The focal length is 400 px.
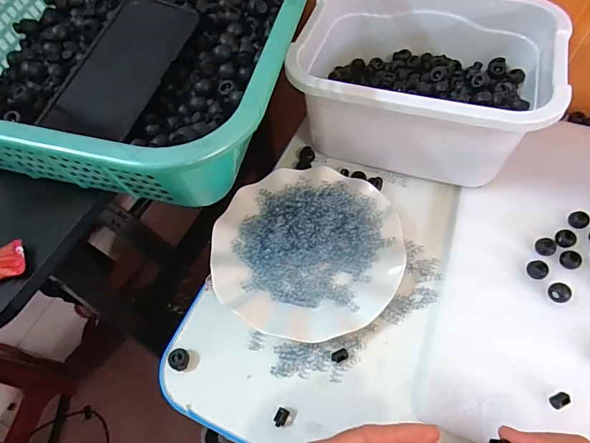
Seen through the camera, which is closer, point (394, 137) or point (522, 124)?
point (522, 124)

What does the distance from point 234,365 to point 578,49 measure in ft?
1.61

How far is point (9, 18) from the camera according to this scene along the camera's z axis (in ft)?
1.23

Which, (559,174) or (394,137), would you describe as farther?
(559,174)

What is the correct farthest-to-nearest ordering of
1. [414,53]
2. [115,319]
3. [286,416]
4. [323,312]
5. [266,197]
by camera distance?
1. [115,319]
2. [414,53]
3. [266,197]
4. [323,312]
5. [286,416]

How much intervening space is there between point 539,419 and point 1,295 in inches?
16.53

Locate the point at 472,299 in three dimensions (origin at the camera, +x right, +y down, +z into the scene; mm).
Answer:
(166, 73, 377)

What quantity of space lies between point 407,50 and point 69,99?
375mm

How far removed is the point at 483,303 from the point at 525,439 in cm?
13.6

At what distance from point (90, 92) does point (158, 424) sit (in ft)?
2.75

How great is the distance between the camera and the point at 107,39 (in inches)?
13.86

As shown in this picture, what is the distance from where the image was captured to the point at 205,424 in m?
0.34

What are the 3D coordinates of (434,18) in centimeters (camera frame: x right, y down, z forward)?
(15.9, -23.2, 46.0)

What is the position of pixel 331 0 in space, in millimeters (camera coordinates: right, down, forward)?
(39, -240, 438)

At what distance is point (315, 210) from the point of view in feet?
1.32

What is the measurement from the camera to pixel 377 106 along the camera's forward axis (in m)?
0.36

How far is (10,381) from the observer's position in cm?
77.8

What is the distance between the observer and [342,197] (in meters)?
0.41

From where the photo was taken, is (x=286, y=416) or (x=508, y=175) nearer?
(x=286, y=416)

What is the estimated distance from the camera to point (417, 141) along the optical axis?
1.279ft

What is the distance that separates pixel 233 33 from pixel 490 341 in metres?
0.35

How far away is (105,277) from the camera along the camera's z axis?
1015 millimetres

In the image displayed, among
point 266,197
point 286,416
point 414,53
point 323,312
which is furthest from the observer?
point 414,53
